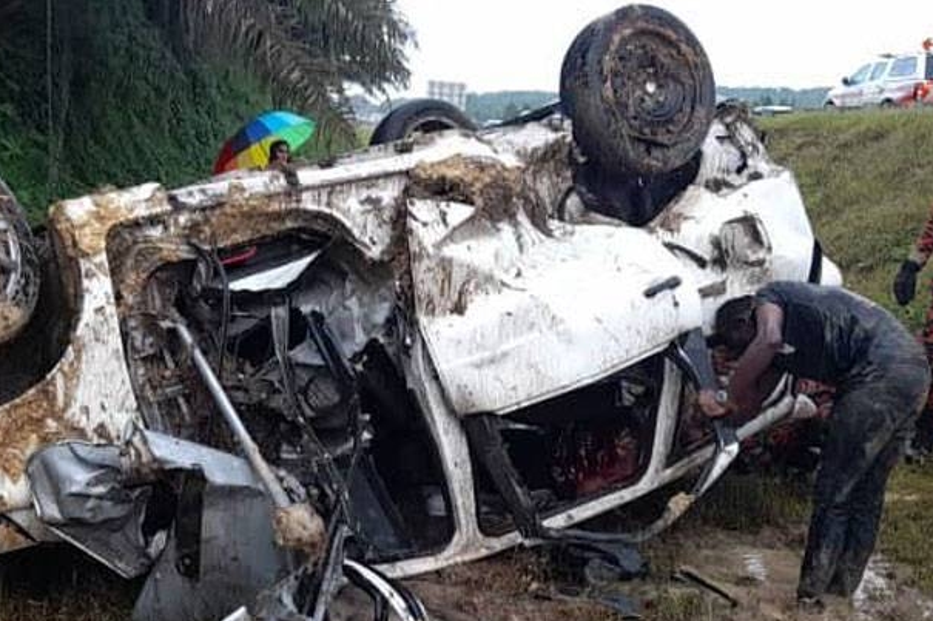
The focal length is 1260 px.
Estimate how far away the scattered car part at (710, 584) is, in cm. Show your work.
Edge pixels: (676, 568), (739, 603)
True size ≈ 26.2 cm
Size in the image = √((739 − 676)² + (603 − 568)²) = 72 px
Distance = focal length × true size / size in the image = 1260 × 26.2 / 72 = 458.5 cm
